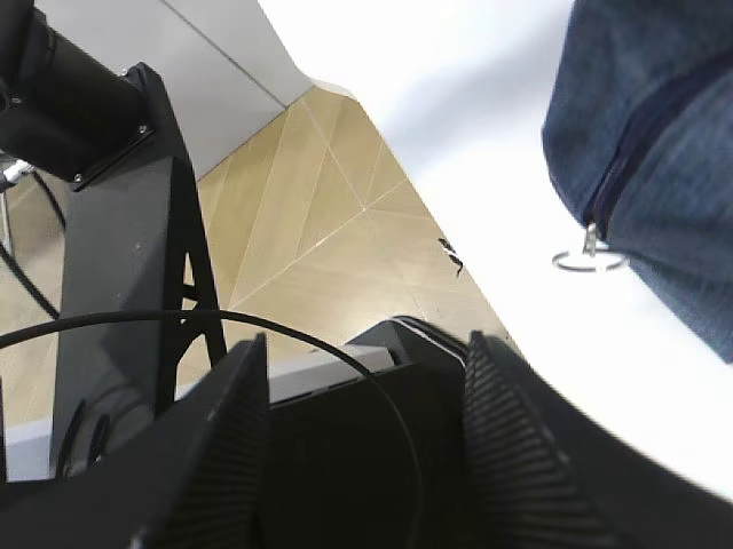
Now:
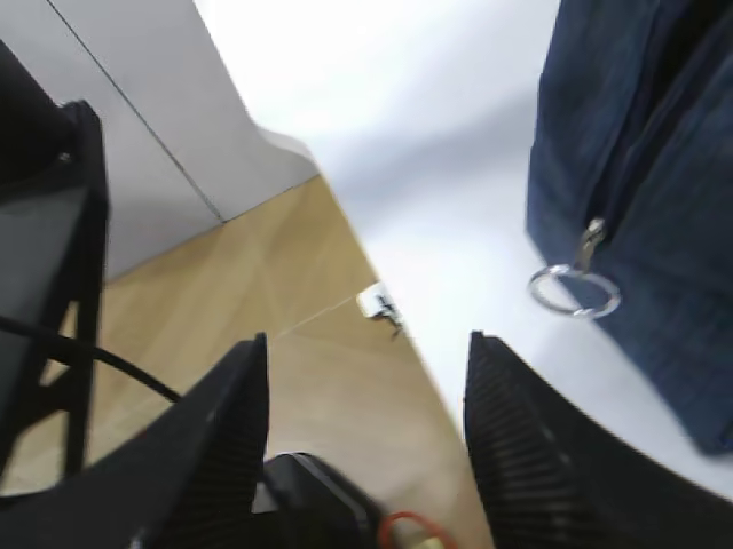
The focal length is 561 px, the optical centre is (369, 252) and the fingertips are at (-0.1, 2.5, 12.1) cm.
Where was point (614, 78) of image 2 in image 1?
[597, 138]
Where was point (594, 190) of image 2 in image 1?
[587, 205]
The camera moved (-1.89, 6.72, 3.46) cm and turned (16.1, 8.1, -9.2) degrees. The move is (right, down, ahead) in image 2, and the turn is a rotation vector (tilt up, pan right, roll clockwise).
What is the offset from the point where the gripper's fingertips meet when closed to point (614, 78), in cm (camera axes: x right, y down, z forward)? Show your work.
Match in image 1: (597, 138)
Lens distortion: small
Without the rotation = (597, 138) rotated by (-16.1, -8.1, 9.2) degrees = (509, 328)
Disparity in y = 328 - 78 = 250 px
Pixels from centre = 328 - 252 = 76 px
Depth = (focal length * move down - pixels from centre * move ahead) / disparity = (561 * 6.72 - 76 * 3.46) / 250 = (3769.92 - 262.96) / 250 = 3506.96 / 250 = 14.0 cm
Right of the camera = (x - centre x) * depth / focal length = (614 - 369) * 14.0 / 561 = 6.1 cm
Down from the camera = (y - centre y) * depth / focal length = (78 - 252) * 14.0 / 561 = -4.3 cm
From the fingertips = (right, down, depth) - fingertips = (6.1, -4.3, 14.0) - (-0.1, 2.5, 12.1) = (6.2, -6.8, 1.9) cm
Between the fingers? no
